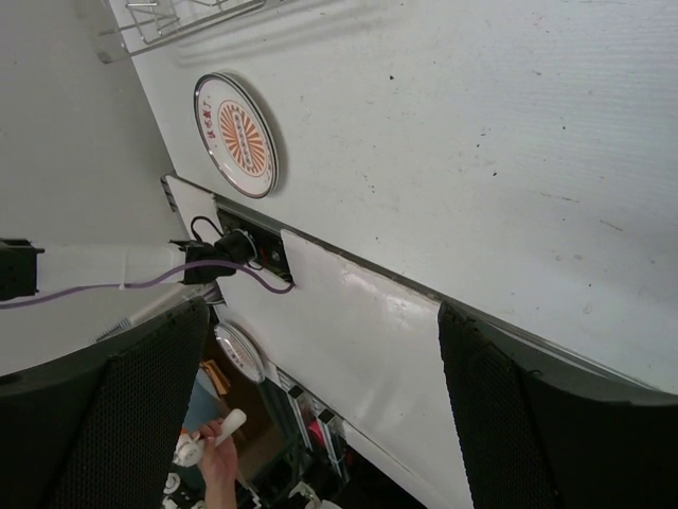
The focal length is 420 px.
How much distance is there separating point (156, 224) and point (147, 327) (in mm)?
950

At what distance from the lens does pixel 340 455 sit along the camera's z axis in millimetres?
1068

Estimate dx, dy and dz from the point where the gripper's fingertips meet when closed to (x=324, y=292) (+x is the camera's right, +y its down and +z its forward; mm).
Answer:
(-17, 34, 525)

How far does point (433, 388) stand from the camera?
597mm

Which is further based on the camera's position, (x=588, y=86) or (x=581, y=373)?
(x=588, y=86)

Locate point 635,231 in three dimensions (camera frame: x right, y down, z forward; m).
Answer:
(0.217, -0.021, 0.300)

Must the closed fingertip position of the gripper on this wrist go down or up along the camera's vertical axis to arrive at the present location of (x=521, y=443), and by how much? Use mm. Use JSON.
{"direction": "down", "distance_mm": 19}

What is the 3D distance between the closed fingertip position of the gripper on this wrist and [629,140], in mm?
254

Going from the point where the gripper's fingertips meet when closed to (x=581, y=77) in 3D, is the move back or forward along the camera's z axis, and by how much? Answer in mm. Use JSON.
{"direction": "forward", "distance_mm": 125}

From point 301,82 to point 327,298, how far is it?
34.0 centimetres

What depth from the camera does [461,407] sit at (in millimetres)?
119

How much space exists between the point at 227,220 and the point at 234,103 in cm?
26.8

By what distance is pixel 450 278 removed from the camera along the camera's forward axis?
45.9cm

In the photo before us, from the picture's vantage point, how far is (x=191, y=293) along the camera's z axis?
3.496 ft

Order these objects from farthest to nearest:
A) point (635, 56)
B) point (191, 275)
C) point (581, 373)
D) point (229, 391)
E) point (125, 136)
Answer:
1. point (229, 391)
2. point (125, 136)
3. point (191, 275)
4. point (635, 56)
5. point (581, 373)

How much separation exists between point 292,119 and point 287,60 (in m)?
0.068

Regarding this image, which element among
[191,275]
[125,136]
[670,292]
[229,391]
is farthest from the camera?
[229,391]

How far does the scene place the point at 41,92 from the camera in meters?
0.727

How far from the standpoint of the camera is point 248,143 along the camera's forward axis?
1.933ft

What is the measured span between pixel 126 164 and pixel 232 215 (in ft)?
0.994

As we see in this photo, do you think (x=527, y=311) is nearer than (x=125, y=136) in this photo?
Yes

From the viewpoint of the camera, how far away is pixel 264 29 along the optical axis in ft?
1.513

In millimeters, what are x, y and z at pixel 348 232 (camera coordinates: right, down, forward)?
(12, -37, 551)

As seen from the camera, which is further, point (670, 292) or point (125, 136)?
point (125, 136)

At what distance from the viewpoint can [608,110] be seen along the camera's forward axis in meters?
0.273

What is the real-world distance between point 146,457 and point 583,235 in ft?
1.114

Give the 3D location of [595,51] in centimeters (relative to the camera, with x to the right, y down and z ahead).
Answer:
(16.3, -13.3, 26.1)
